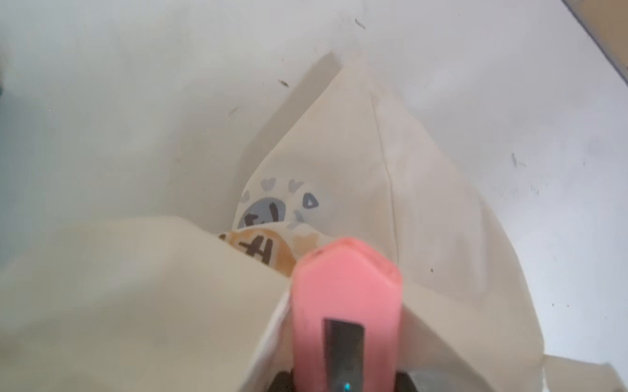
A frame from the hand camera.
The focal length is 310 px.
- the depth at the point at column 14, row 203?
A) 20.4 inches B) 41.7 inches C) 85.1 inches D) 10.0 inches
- D)
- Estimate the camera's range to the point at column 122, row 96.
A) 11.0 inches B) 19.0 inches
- A)
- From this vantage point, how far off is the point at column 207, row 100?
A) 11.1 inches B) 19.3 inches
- A)
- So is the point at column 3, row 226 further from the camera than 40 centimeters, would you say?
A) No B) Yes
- A)
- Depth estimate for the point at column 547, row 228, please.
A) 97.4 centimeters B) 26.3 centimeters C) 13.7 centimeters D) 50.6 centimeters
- B)
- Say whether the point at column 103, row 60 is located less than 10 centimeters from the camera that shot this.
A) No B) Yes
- A)
